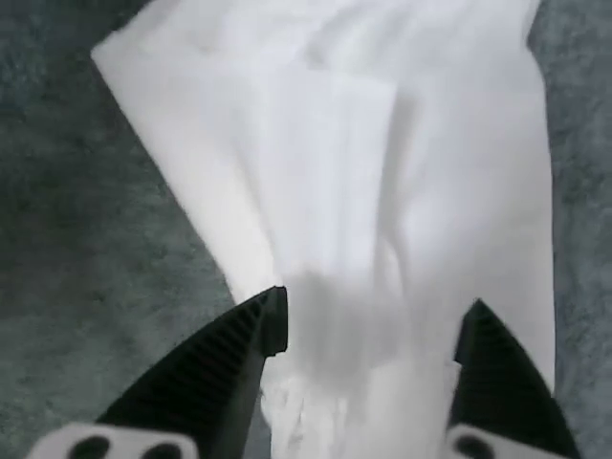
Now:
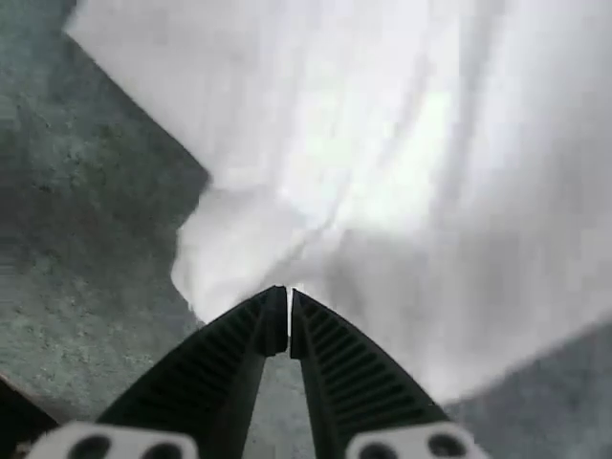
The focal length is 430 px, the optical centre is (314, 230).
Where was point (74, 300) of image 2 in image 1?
out of view
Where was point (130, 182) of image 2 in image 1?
[80, 188]
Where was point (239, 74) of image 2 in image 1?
[215, 129]
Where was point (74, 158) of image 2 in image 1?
[33, 152]
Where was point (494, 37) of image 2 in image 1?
[410, 164]
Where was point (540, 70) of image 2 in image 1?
[435, 195]
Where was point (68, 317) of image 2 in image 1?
out of view
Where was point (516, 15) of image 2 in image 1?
[427, 154]
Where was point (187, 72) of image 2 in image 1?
[171, 114]
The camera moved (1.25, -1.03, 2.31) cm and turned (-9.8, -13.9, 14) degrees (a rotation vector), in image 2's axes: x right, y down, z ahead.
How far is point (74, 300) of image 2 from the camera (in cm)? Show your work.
In image 1: out of view, so can't triangulate
Estimated depth ≈ 17.9 cm
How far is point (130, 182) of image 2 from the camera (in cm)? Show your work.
In image 1: (80, 188)
Lens distortion: small
With the camera's turn undone = (80, 188) rotated by (9.8, 13.9, -14) degrees = (186, 162)
Parallax in x = 186 − 130 = 56 px
Pixels from centre = 186 − 314 = -128 px
Depth = (focal length × move right − pixels from centre × move ahead) ÷ parallax = (430 × 1.25 − (-128) × 2.31) ÷ 56 = (537.5 − (-295.68)) ÷ 56 = 833.18 ÷ 56 = 14.9 cm
